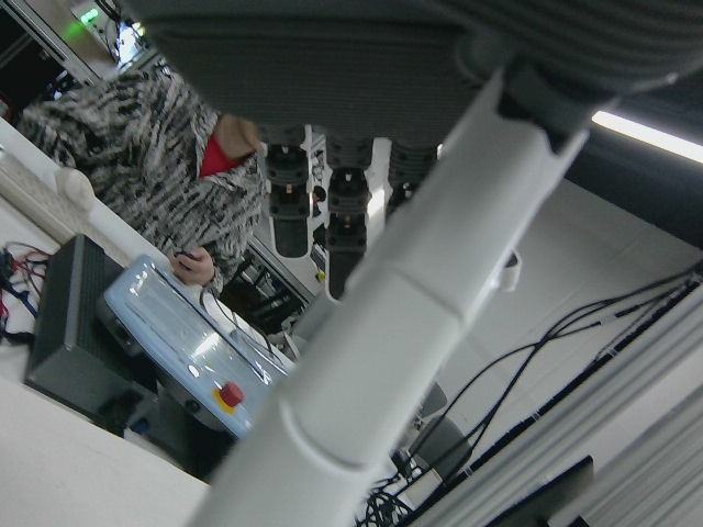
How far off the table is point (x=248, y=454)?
~23.0cm
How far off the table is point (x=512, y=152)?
~28.6cm
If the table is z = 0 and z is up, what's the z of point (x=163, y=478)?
~0.0cm
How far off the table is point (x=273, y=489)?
~23.1cm
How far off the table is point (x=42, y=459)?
~0.0cm
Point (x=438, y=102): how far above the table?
~28.5cm
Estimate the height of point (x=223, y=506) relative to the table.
~22.4cm
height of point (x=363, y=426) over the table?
~24.6cm
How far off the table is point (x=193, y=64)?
~25.7cm
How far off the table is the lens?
~26.2cm
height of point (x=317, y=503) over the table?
~23.5cm
